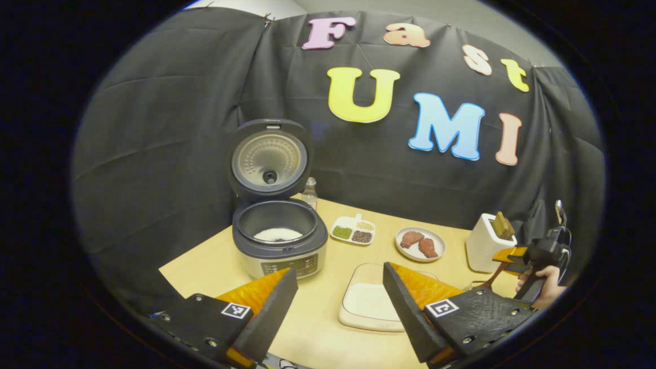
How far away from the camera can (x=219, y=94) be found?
0.756 m

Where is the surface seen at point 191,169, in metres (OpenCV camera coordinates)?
(-0.731, -0.089, 0.750)

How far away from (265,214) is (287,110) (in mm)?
662

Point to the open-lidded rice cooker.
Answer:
[279,241]

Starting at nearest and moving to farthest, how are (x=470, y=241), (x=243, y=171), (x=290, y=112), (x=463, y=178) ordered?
(x=243, y=171) → (x=470, y=241) → (x=463, y=178) → (x=290, y=112)

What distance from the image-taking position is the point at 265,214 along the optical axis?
54.3 centimetres

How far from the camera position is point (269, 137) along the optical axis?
1.473 feet

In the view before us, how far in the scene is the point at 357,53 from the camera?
2.254 ft

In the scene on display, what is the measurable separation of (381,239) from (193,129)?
42.65 inches

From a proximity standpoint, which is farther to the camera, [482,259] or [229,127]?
[229,127]

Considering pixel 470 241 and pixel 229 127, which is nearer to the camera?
pixel 470 241

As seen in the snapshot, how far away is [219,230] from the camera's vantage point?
96.8cm

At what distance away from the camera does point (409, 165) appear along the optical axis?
806mm

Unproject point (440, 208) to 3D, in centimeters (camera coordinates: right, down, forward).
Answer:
(60.0, 14.6, 81.8)

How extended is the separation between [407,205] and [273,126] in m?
0.769

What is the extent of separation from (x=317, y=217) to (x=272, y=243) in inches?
6.17

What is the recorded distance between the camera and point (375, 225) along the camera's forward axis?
2.545ft

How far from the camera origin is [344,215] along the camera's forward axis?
846 mm
